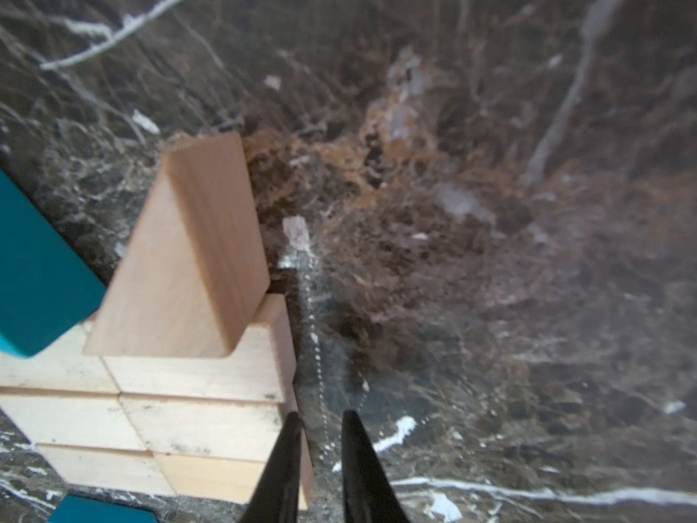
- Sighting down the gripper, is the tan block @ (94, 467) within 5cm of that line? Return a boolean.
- false
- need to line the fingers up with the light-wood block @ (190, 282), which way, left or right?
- Easy: left.
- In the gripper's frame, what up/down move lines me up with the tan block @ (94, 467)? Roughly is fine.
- You'd move 0.05m down.
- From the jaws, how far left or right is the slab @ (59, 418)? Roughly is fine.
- My estimate is 0.10m left.
